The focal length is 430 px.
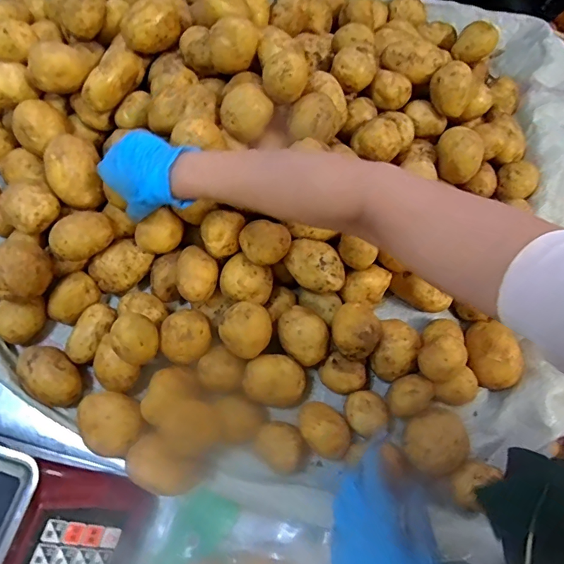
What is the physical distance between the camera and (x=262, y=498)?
19.76 inches

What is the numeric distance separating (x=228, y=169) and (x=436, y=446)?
36.5cm

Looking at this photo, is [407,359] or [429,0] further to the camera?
[429,0]

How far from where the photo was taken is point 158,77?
1.814 ft

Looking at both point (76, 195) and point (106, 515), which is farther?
point (76, 195)

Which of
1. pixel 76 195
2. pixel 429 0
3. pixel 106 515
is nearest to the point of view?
pixel 106 515

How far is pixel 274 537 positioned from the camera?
1.617 feet

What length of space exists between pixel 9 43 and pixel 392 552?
2.366 ft

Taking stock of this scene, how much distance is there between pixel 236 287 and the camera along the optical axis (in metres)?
0.507

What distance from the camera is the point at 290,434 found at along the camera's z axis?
49.6cm

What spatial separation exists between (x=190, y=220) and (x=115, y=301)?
0.534ft

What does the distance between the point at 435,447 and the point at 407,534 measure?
0.183 meters

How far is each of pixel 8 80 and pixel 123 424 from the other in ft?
1.531

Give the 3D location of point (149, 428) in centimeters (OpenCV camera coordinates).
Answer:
(-15.3, 16.9, 49.6)

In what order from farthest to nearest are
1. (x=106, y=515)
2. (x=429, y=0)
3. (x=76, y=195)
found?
1. (x=429, y=0)
2. (x=76, y=195)
3. (x=106, y=515)

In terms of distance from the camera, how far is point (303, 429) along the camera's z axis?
48.9 cm

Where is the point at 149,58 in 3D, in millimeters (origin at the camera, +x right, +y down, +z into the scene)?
(-190, -321, 618)

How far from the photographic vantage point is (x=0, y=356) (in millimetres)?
523

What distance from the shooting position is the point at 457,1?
708 mm

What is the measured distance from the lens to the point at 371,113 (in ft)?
1.872

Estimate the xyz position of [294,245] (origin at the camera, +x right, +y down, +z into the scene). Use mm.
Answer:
(16, -45, 523)

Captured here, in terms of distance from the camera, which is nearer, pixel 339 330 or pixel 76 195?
pixel 339 330

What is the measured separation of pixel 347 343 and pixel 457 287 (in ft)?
0.665
